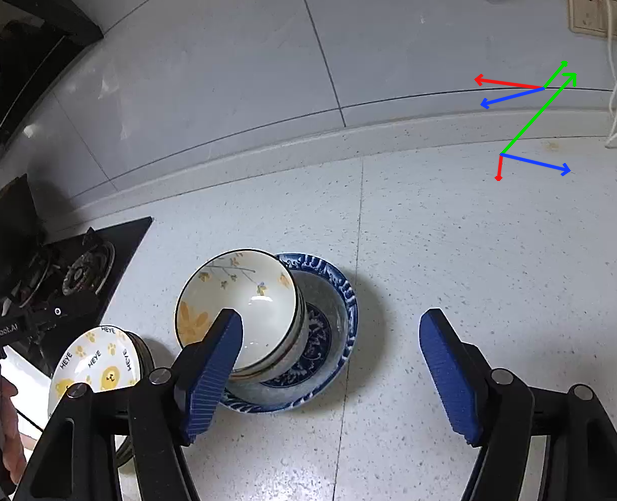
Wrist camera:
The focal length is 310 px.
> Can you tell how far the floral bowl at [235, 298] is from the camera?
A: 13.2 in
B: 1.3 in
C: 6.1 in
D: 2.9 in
A
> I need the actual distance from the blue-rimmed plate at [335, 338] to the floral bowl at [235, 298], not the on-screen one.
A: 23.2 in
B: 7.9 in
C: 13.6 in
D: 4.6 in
D
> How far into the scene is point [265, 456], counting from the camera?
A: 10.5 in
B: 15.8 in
A
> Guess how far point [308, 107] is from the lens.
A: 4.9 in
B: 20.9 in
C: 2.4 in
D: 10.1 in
B
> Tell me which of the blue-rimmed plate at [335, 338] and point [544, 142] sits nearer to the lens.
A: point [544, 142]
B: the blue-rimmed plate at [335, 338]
B
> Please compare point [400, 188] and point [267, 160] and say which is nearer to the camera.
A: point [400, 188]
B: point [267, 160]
A
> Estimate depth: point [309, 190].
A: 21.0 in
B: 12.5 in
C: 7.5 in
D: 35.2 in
A
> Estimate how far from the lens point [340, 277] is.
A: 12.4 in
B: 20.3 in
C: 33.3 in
A
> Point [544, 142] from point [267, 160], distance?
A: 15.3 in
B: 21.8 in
B
